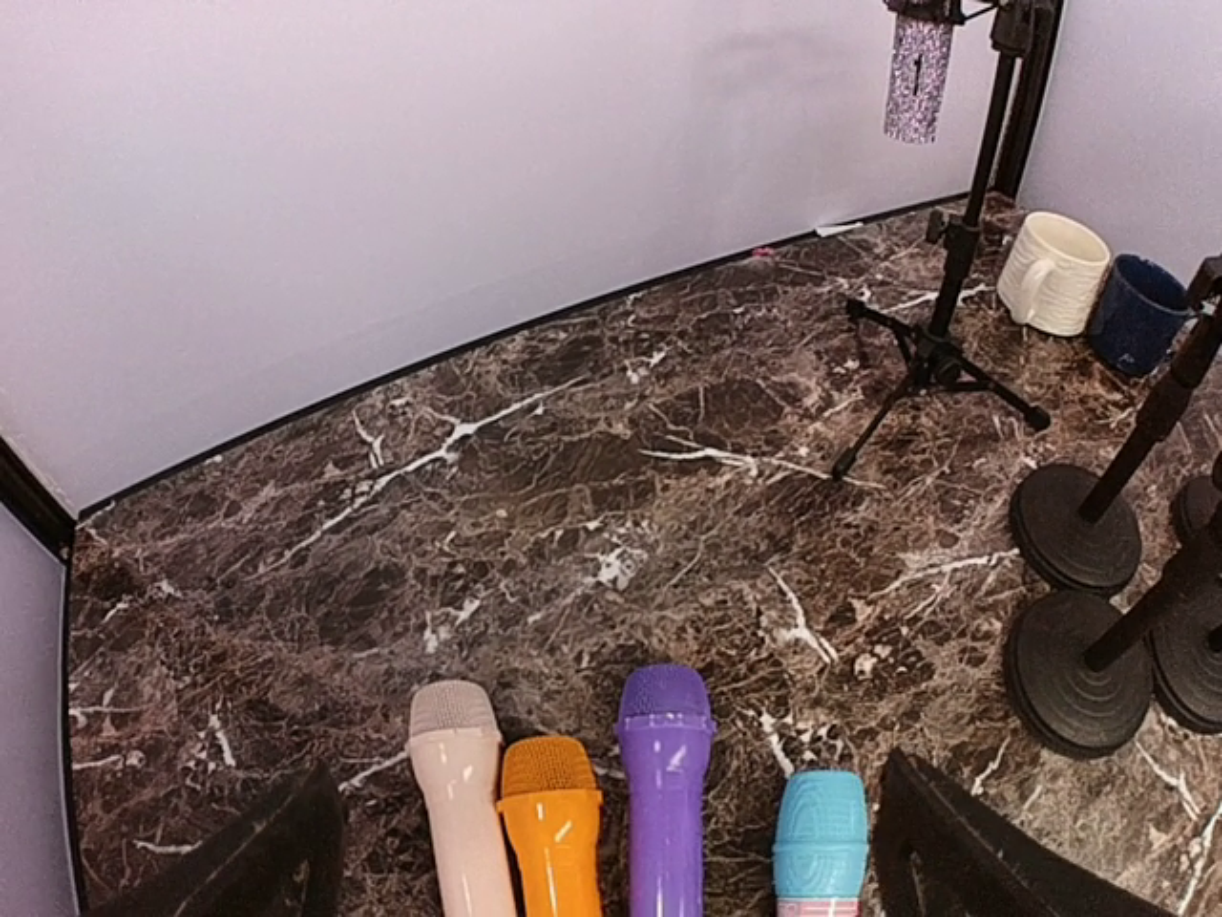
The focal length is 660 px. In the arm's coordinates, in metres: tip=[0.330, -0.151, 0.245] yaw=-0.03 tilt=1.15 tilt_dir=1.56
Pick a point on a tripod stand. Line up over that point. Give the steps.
Tripod stand: at (936, 362)
Where the gripper would land: (633, 895)
Offset right in the image ≈ 0.229 m
Offset up in the image ≈ 0.309 m
Image right, in the arm's axes = (cos(yaw), sin(yaw)) = (cos(-0.03), sin(-0.03)) = (1.000, -0.030)
Image up, in the arm's axes = (-sin(yaw), cos(yaw)) = (0.030, 1.000)
Move = offset right × image right + offset up × image up = 0.229 × (1.000, -0.030) + 0.309 × (0.030, 1.000) = (0.238, 0.302) m
New position = tip + move = (0.330, -0.151) + (0.238, 0.302) = (0.568, 0.151) m
Length of the move = √(0.238² + 0.302²) = 0.385 m
Lined up before moving (within 0.02 m)? 0.385 ≥ 0.02, so no
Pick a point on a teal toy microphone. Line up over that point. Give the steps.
Teal toy microphone: at (821, 851)
Where the gripper would land: (633, 895)
Offset right in the image ≈ 0.083 m
Offset up in the image ≈ 0.011 m
Image right, in the arm's axes = (cos(yaw), sin(yaw)) = (cos(-0.03), sin(-0.03)) = (1.000, -0.030)
Image up, in the arm's axes = (-sin(yaw), cos(yaw)) = (0.030, 1.000)
Move = offset right × image right + offset up × image up = 0.083 × (1.000, -0.030) + 0.011 × (0.030, 1.000) = (0.083, 0.009) m
New position = tip + move = (0.330, -0.151) + (0.083, 0.009) = (0.413, -0.142) m
Length of the move = √(0.083² + 0.009²) = 0.083 m
Lined up before moving (within 0.02 m)? 0.083 ≥ 0.02, so no
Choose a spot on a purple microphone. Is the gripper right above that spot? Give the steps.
Purple microphone: at (669, 726)
Where the gripper would land: (633, 895)
Offset right in the image ≈ 0.019 m
Offset up in the image ≈ 0.077 m
Image right, in the arm's axes = (cos(yaw), sin(yaw)) = (cos(-0.03), sin(-0.03)) = (1.000, -0.030)
Image up, in the arm's axes = (-sin(yaw), cos(yaw)) = (0.030, 1.000)
Move = offset right × image right + offset up × image up = 0.019 × (1.000, -0.030) + 0.077 × (0.030, 1.000) = (0.021, 0.076) m
New position = tip + move = (0.330, -0.151) + (0.021, 0.076) = (0.351, -0.075) m
Length of the move = √(0.021² + 0.076²) = 0.079 m
Lined up (within 0.02 m)? 0.079 ≥ 0.02, so no
